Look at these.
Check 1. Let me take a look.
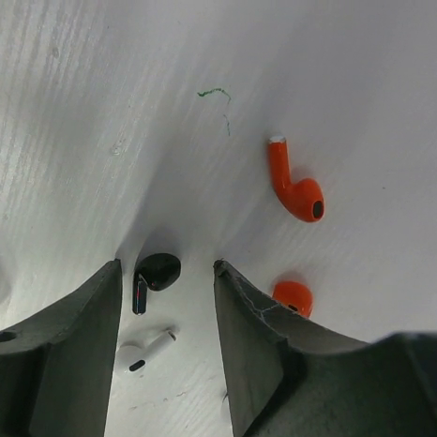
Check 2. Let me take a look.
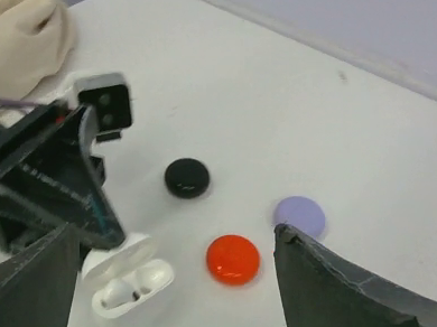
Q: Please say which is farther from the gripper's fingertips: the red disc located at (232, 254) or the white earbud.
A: red disc
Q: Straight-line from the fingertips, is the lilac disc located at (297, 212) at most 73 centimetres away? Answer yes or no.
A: Yes
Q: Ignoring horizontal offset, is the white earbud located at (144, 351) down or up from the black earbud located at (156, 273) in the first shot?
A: down
